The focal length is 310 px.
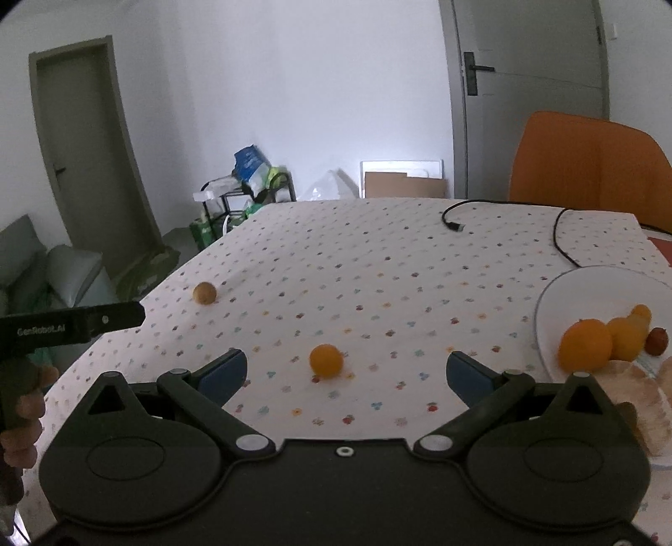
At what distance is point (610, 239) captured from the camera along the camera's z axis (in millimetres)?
325

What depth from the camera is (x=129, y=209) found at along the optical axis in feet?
6.947

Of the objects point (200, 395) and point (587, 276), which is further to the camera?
point (587, 276)

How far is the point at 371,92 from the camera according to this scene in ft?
4.768

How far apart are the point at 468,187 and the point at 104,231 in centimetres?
261.9

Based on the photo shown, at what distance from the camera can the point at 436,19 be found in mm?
1112

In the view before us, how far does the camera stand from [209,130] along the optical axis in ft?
6.160

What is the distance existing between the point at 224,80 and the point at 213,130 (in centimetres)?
37.7

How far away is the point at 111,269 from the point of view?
2037 mm

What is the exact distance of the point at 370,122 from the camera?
1.552 metres

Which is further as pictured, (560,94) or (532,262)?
(560,94)

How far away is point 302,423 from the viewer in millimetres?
196

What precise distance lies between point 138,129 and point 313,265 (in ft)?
8.924

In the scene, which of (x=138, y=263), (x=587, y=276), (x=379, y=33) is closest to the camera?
(x=587, y=276)

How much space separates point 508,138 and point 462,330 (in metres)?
1.500

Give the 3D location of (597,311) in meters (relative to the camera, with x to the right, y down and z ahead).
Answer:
(0.220, 0.029, 0.209)

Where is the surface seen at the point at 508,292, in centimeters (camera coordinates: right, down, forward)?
(15.7, 1.3, 27.5)

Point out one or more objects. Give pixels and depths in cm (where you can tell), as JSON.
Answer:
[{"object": "plate", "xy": [588, 281], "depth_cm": 21.9}, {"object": "small orange", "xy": [326, 360], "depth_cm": 22.1}, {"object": "reddish fruit", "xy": [656, 341]}]
